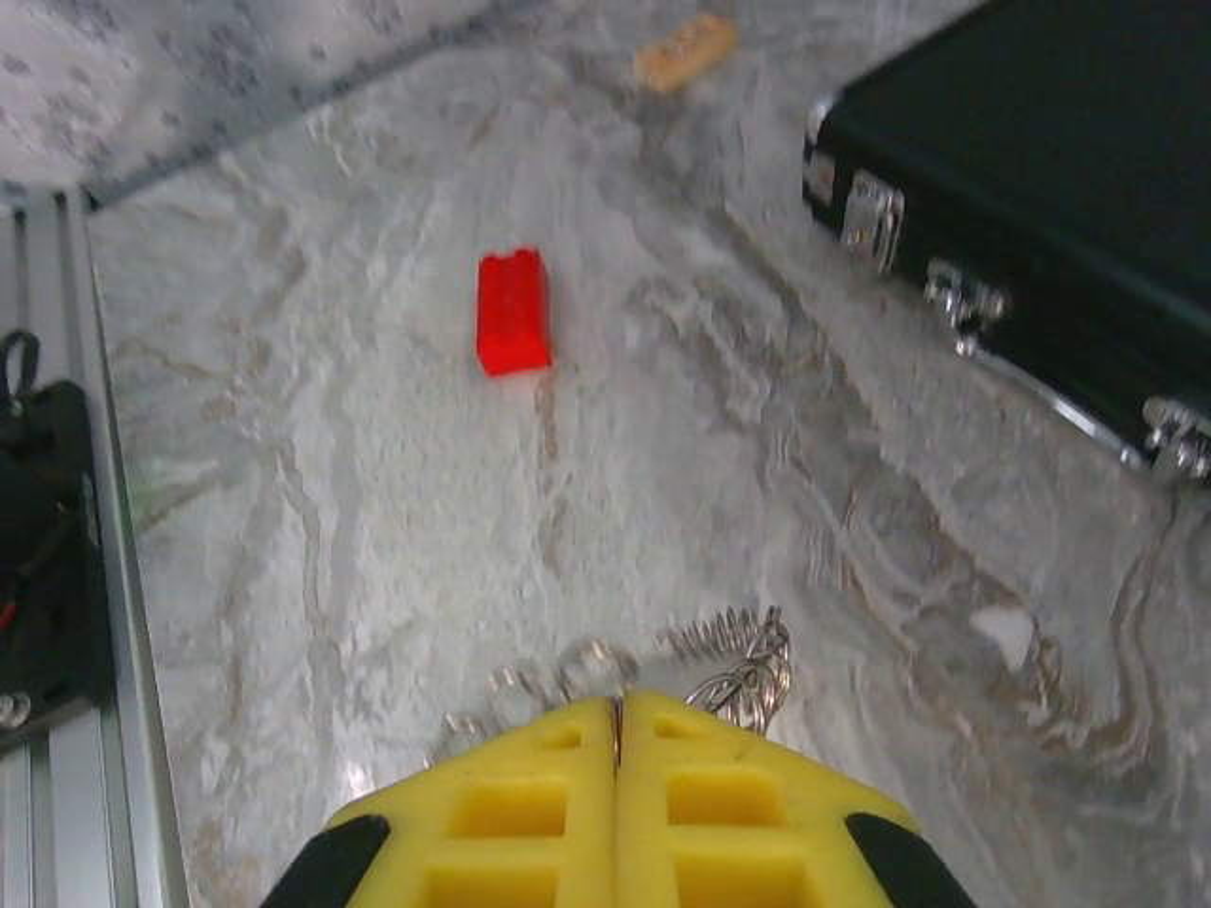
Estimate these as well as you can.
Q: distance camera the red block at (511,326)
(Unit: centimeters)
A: Approx. 34.4 cm.
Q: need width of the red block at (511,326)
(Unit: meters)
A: Approx. 0.033 m.
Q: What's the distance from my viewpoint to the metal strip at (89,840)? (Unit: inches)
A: Approx. 10.8 in.
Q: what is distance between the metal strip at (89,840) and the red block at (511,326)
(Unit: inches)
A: Approx. 10.3 in.
